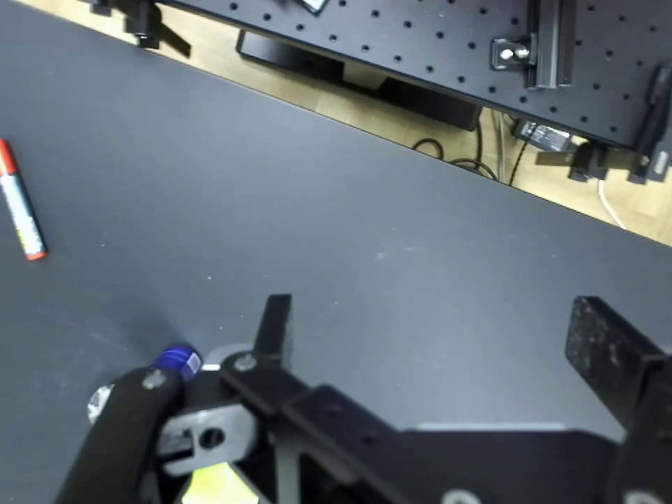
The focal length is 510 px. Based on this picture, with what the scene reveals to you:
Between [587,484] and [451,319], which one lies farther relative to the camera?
[451,319]

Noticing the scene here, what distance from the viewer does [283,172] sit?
551mm

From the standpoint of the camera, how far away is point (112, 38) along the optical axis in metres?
0.52

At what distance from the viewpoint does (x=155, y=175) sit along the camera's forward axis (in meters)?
0.55

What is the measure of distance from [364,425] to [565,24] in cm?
44.9

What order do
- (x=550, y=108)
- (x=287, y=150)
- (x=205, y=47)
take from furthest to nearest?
(x=205, y=47) > (x=287, y=150) > (x=550, y=108)

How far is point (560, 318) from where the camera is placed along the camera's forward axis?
23.26 inches

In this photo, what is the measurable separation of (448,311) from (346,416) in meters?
0.52

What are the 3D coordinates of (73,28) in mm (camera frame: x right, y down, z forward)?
(-263, -224, 517)

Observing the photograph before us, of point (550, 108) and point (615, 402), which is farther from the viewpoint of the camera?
point (550, 108)

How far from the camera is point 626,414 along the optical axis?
130mm

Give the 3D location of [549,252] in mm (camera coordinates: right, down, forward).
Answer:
(238, 0, 573)

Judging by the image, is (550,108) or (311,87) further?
(311,87)

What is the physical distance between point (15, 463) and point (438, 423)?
0.52m

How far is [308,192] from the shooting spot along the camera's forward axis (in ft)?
1.82

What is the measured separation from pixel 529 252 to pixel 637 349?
1.537ft

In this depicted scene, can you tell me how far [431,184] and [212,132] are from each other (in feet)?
0.79

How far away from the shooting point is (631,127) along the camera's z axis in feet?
1.57

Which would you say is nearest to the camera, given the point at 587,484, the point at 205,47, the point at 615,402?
the point at 587,484

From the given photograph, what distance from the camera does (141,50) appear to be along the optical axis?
1.714 feet

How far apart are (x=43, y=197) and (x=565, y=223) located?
56.9 centimetres

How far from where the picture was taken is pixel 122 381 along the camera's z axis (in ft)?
0.35

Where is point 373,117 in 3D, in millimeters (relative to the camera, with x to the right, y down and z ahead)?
(97, -350, 1333)
